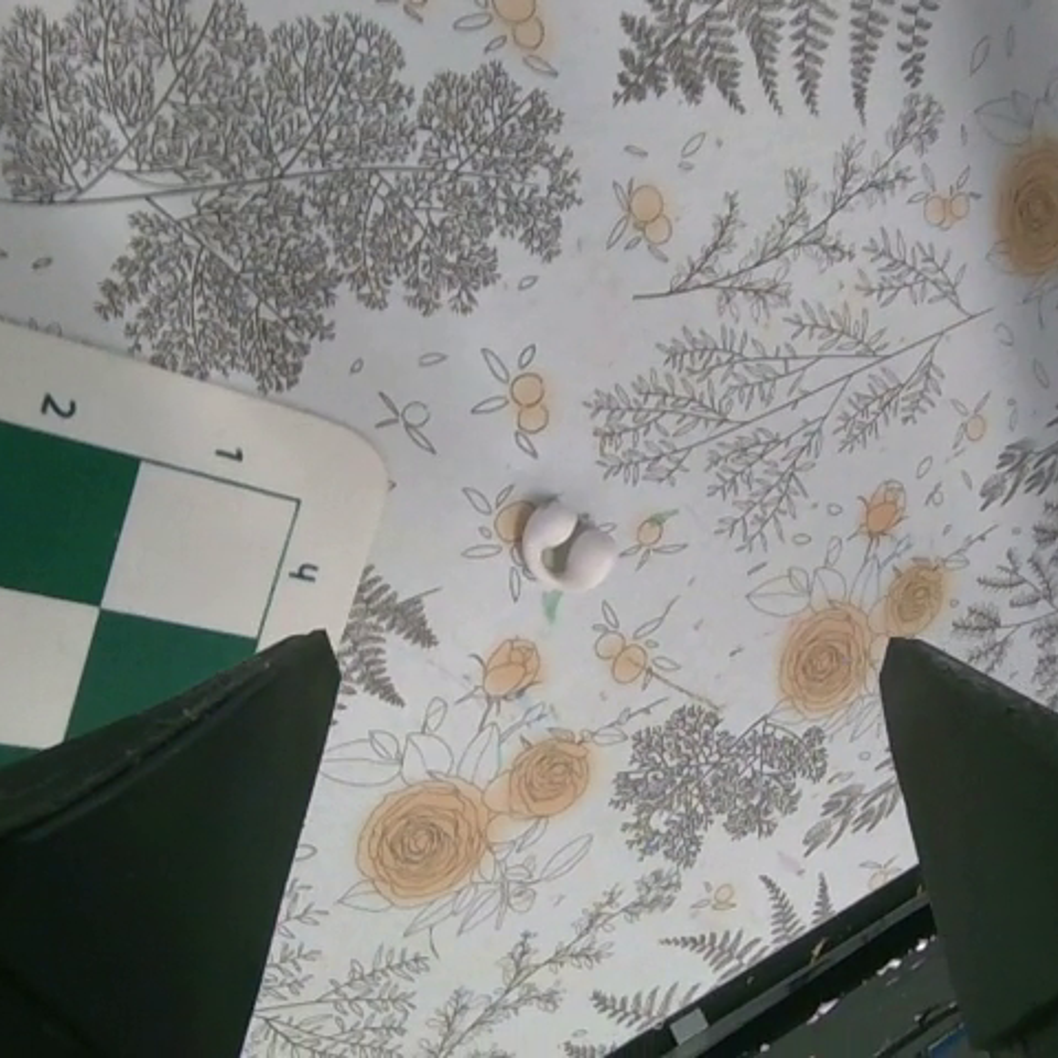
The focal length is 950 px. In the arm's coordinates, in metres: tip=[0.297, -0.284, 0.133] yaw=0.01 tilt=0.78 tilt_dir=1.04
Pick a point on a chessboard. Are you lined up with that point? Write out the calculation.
Chessboard: at (12, 527)
Going straight down, the gripper lands at: (403, 519)
Offset right in the picture ≈ -0.089 m
Offset up in the picture ≈ 0.006 m
Picture right, in the arm's axes = (cos(yaw), sin(yaw)) = (cos(0.01), sin(0.01)) = (1.000, 0.010)
Picture up, in the arm's axes = (-sin(yaw), cos(yaw)) = (-0.010, 1.000)
Move = offset right × picture right + offset up × picture up = -0.089 × (1.000, 0.010) + 0.006 × (-0.010, 1.000) = (-0.089, 0.005) m
Goal = tip + move = (0.297, -0.284) + (-0.089, 0.005) = (0.208, -0.279) m
Length of the move = √((-0.089)² + 0.005²) = 0.089 m
Lined up (within 0.02 m)? 0.089 ≥ 0.02, so no
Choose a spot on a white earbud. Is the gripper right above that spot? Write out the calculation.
White earbud: at (556, 527)
Going straight down, the gripper lands at: (403, 519)
Offset right in the picture ≈ 0.041 m
Offset up in the picture ≈ -0.005 m
Picture right, in the arm's axes = (cos(yaw), sin(yaw)) = (cos(0.01), sin(0.01)) = (1.000, 0.010)
Picture up, in the arm's axes = (-sin(yaw), cos(yaw)) = (-0.010, 1.000)
Move = offset right × picture right + offset up × picture up = 0.041 × (1.000, 0.010) + (-0.005) × (-0.010, 1.000) = (0.041, -0.005) m
Goal = tip + move = (0.297, -0.284) + (0.041, -0.005) = (0.338, -0.289) m
Length of the move = √(0.041² + (-0.005)²) = 0.041 m
Lined up (within 0.02 m)? 0.041 ≥ 0.02, so no
